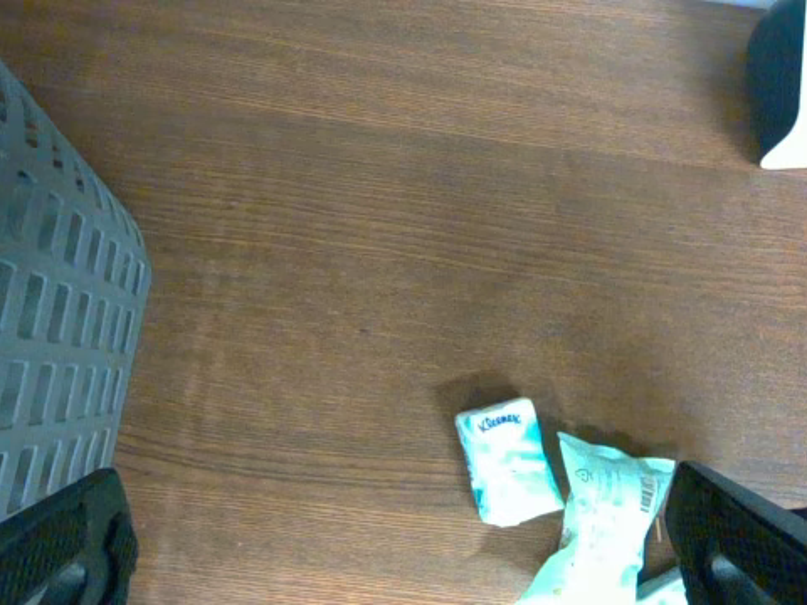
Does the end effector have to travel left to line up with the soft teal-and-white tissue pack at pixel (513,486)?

No.

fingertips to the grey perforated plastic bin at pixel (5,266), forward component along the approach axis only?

0.128 m.

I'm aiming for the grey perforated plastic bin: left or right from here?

Left.

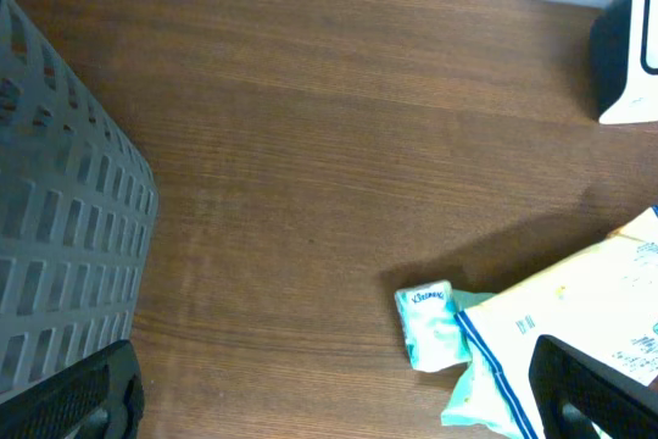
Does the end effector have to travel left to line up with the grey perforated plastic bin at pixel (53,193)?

Yes.

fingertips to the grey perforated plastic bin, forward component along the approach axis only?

0.121 m.

